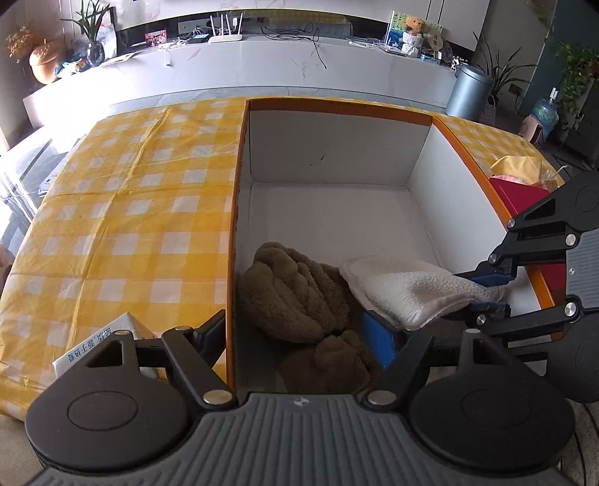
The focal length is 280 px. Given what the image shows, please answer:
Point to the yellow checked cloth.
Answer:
(124, 209)

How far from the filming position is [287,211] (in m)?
0.306

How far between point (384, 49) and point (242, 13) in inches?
36.07

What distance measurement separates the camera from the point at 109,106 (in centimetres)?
133.4

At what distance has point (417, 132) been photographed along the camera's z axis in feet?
0.916

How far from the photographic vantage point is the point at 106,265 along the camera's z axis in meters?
0.249

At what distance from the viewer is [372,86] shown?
149.6 cm

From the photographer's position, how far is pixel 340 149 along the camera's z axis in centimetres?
30.0

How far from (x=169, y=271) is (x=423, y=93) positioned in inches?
75.54

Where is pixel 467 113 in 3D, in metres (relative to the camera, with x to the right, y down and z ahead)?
(1.082, -0.893, 1.423)

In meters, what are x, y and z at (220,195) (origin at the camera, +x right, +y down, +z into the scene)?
(-0.095, -0.065, 0.319)

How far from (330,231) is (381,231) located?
0.058 m

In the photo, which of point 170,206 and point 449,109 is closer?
point 170,206

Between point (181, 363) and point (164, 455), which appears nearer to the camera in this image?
point (164, 455)

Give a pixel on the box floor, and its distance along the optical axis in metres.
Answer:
(331, 218), 0.305 metres

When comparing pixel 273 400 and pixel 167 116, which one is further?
pixel 167 116

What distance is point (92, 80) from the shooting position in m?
1.147

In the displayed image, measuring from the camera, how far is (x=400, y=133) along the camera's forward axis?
0.925ft

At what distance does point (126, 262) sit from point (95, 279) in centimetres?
4.2
